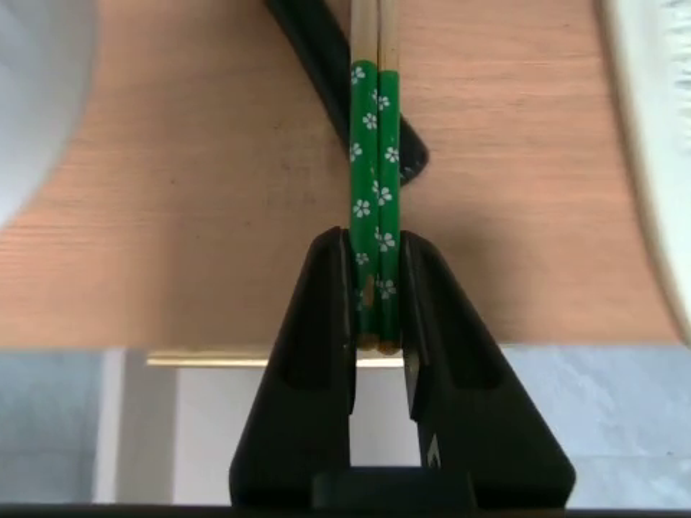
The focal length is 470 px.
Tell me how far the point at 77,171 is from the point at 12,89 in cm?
4.6

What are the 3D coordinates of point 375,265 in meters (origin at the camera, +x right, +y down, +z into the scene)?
(0.007, 0.002, 0.120)

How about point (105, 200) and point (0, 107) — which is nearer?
point (0, 107)

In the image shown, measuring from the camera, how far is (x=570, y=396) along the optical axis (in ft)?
3.00

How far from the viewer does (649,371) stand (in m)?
0.92

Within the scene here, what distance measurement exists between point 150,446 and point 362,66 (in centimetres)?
46.7

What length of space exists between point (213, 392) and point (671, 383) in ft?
2.85

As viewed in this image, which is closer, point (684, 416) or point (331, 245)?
point (331, 245)

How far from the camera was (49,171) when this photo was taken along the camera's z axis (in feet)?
0.53

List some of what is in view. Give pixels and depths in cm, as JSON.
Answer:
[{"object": "chopsticks", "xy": [372, 158], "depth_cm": 12.5}]

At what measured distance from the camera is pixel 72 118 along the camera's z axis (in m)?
0.16

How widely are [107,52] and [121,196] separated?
5.6 cm

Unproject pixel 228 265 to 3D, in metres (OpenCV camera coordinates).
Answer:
(-0.044, 0.002, 0.177)

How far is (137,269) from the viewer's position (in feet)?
0.58

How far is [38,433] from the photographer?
3.022 ft

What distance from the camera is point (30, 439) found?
920 millimetres

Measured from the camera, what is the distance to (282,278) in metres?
0.17

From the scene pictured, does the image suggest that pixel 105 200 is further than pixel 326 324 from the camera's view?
Yes
